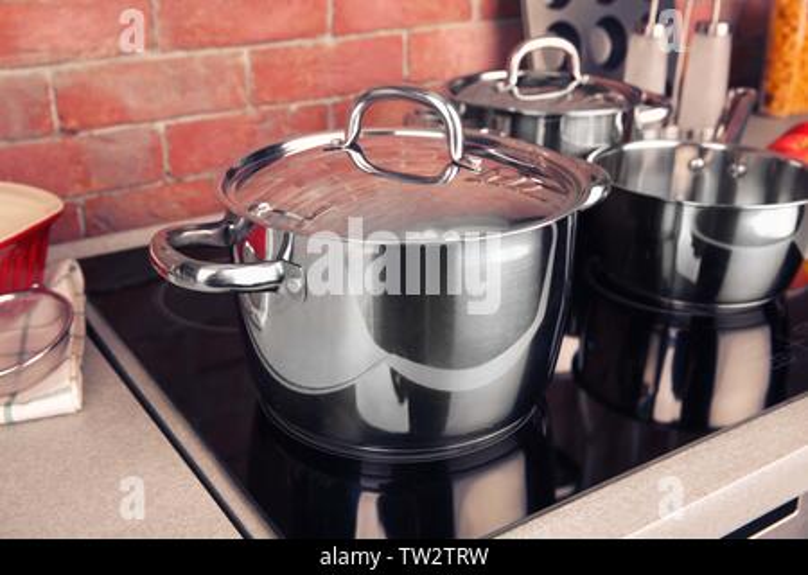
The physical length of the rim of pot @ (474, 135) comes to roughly 245 mm.
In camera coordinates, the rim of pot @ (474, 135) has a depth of 977 mm.
